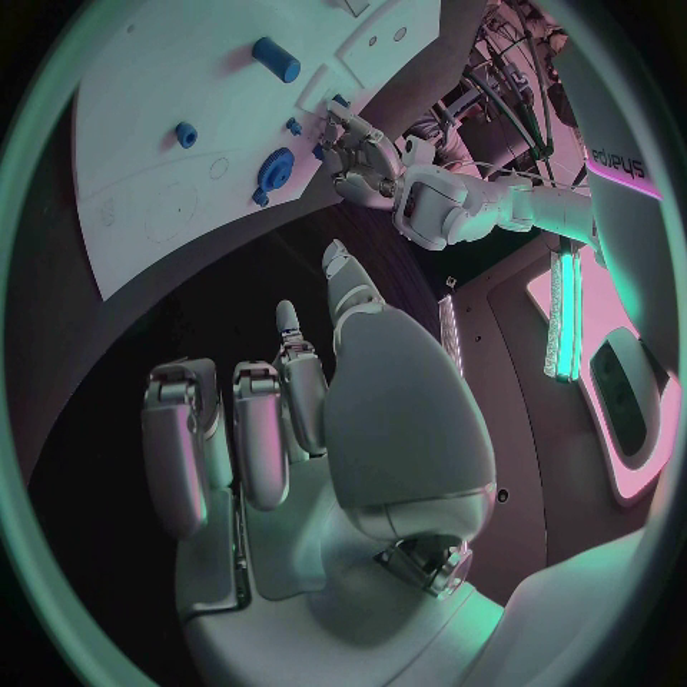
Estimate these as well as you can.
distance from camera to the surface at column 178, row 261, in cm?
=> 20.1cm
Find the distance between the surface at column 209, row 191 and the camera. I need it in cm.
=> 16.1cm
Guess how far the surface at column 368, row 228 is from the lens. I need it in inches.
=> 68.8in
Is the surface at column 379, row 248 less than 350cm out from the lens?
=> yes
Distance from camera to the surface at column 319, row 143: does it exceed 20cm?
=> yes
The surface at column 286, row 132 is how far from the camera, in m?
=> 0.184m
